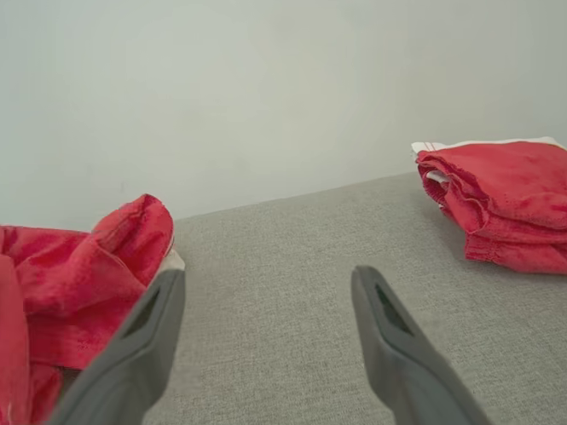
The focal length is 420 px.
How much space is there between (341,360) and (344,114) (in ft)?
1.43

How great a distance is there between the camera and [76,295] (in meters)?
0.22

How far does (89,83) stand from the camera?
1.795 feet

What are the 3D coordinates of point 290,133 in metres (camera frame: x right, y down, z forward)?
(0.009, -0.112, 0.603)

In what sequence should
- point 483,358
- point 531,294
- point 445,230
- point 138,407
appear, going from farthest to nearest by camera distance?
point 445,230
point 531,294
point 483,358
point 138,407

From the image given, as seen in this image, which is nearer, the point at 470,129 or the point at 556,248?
the point at 556,248

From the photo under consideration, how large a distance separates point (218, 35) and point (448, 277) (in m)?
0.42

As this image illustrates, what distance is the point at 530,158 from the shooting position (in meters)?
0.34

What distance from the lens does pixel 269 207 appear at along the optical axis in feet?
1.43

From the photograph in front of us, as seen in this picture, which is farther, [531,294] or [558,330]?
[531,294]

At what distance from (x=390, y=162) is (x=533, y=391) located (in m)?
0.47

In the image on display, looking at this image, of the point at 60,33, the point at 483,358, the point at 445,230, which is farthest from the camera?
the point at 60,33

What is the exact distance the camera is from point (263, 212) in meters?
0.42

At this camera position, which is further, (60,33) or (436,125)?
(436,125)

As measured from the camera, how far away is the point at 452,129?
626mm

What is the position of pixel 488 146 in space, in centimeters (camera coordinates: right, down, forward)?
(17.0, -5.5, 35.2)

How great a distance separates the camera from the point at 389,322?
3.46 inches

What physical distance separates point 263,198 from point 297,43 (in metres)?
0.22

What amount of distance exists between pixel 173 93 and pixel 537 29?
0.50 metres

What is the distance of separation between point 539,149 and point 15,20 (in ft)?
1.93

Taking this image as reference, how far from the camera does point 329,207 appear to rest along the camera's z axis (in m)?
0.41

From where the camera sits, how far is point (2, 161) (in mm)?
573

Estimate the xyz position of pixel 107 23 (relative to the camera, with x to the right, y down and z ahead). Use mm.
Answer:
(-217, -233, 522)
